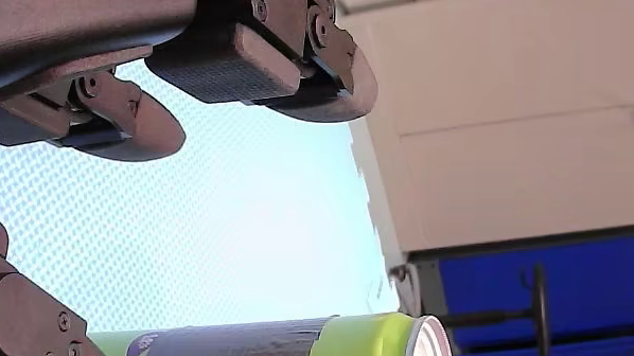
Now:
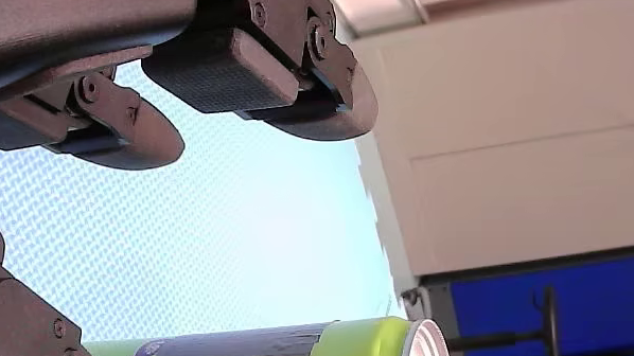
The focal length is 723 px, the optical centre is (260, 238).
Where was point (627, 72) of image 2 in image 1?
[619, 53]
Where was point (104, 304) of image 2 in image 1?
[96, 292]
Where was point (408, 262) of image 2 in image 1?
[397, 238]
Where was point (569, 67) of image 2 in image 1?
[561, 47]
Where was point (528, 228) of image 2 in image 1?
[518, 206]
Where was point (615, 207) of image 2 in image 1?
[606, 187]
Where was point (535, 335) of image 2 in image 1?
[525, 314]
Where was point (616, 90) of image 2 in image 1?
[608, 71]
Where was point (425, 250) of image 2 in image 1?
[415, 226]
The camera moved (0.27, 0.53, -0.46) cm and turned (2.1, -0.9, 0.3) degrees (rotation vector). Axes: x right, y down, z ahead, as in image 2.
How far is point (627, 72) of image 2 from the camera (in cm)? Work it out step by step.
In image 1: (619, 53)
Lens distortion: too large to triangulate
Estimated depth ≈ 202.0 cm
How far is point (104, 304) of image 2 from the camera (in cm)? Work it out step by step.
In image 1: (96, 292)
Lens distortion: small
With the camera's turn undone = (96, 292) rotated by (-2.1, 0.9, -0.3) degrees = (108, 319)
Disparity in y = 319 − 304 = 15 px
Pixels from centre = 319 − 238 = 81 px
Depth = (focal length × move down − pixels from centre × move ahead) / disparity = (723 × 0.53 − 81 × (-0.46)) / 15 = (383.19 − (-37.26)) / 15 = 420.45 / 15 = 28.0 cm
